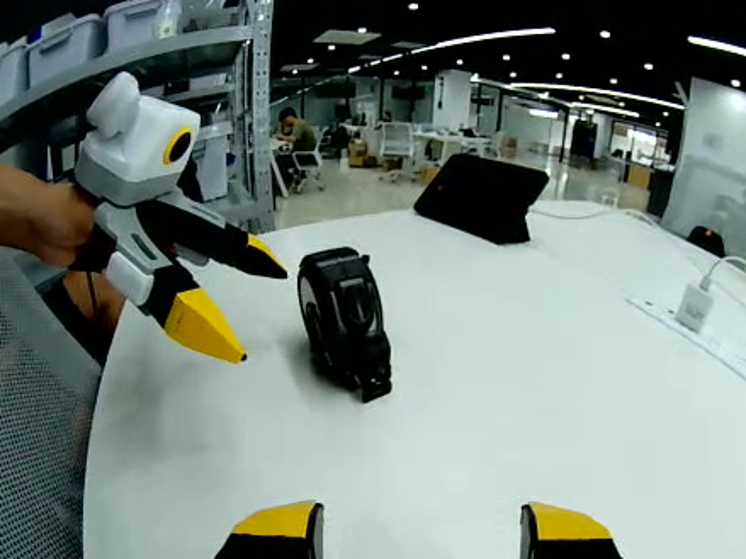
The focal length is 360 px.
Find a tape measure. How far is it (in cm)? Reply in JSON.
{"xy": [342, 313], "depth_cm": 23.2}
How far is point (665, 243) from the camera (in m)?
0.70
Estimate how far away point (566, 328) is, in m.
0.34
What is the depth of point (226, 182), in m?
0.98
